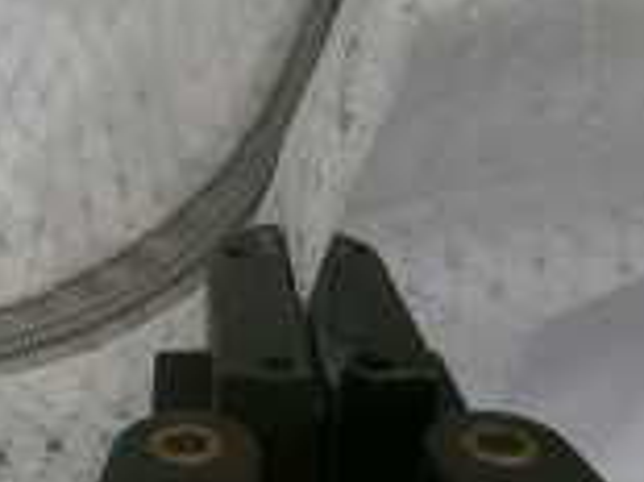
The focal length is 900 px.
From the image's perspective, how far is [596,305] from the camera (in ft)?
0.606

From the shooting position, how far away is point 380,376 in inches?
3.21

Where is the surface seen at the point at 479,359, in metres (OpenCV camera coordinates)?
(0.027, 0.021, 0.161)

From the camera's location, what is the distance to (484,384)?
0.543 feet

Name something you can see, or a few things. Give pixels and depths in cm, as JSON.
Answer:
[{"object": "grey zipper", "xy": [2, 317], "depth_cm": 14.3}]

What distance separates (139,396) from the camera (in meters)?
0.134

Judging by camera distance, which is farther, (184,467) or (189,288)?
(189,288)

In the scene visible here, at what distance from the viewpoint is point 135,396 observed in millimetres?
134

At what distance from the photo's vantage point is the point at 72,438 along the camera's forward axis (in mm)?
127

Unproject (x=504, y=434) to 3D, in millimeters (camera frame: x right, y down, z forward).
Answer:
(15, 16, 78)

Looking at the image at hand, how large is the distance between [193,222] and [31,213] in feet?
0.098

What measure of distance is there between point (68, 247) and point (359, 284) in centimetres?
7.3

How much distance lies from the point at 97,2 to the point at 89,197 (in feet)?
0.144

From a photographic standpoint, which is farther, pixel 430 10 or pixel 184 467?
pixel 430 10

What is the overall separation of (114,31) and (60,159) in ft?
0.099

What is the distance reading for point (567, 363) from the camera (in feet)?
0.577

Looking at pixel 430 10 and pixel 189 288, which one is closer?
pixel 430 10

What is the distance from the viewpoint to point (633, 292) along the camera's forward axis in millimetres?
190
